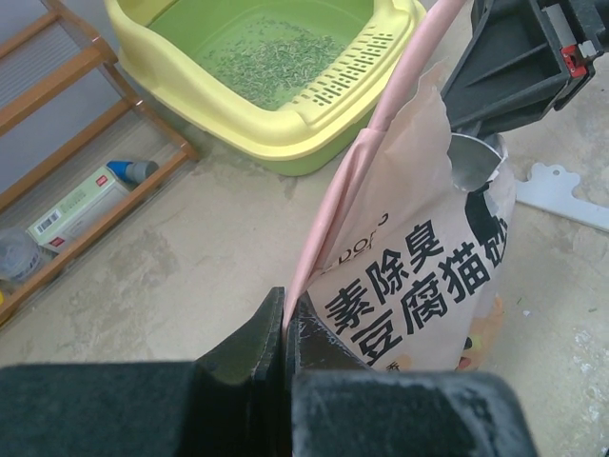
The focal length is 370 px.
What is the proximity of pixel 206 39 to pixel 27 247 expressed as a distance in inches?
15.62

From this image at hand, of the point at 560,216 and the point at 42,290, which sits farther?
the point at 42,290

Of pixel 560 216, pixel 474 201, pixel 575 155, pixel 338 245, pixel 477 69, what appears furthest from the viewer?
pixel 575 155

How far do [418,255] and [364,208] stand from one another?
55 millimetres

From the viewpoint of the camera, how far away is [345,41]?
534 millimetres

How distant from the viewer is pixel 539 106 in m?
0.242

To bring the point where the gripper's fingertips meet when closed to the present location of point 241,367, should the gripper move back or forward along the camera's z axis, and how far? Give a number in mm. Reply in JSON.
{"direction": "back", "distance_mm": 76}

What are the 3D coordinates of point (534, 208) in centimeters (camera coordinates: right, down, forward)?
(23.2, -2.3, 37.8)

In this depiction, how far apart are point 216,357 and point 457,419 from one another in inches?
2.35

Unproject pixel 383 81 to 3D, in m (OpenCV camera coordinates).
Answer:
(0.078, -0.156, 0.384)

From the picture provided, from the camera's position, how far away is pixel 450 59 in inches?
19.38

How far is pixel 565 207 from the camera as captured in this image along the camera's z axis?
0.364 meters

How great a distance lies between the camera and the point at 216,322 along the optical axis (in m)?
0.391

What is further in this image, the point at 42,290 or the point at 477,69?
the point at 42,290

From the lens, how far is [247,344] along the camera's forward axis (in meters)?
0.088

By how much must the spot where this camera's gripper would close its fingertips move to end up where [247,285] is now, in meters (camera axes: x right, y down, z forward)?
(-0.059, 0.033, 0.255)

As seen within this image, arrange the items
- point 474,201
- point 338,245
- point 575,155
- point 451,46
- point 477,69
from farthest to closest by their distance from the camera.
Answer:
point 451,46
point 575,155
point 477,69
point 474,201
point 338,245

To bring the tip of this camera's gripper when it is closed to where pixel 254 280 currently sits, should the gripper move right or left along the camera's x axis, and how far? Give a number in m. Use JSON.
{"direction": "left", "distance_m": 0.051}

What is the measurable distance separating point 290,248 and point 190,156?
18.5cm

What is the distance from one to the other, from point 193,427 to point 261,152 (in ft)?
1.169

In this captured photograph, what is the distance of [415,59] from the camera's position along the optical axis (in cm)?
11.1

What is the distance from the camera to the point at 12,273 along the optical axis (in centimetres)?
41.9

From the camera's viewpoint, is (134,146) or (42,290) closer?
(42,290)

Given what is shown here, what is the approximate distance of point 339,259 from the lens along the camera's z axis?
0.148m

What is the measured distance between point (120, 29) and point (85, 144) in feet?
0.644

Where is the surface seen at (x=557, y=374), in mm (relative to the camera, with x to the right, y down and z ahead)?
(211, 121, 311)

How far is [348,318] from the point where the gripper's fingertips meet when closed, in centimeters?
3.2
